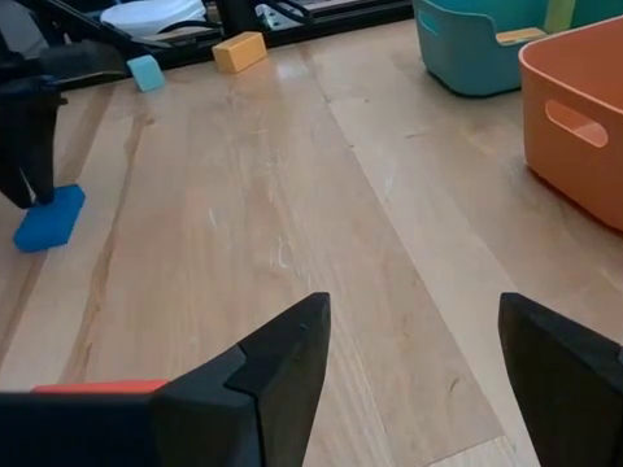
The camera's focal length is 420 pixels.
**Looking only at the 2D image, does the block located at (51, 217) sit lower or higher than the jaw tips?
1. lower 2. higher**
2.

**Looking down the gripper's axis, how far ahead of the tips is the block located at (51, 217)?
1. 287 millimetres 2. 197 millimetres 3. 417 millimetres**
2.

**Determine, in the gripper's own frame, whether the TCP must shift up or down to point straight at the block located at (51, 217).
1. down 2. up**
1.

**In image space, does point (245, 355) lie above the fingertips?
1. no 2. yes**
1.

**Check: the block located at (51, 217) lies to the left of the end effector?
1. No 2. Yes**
2.

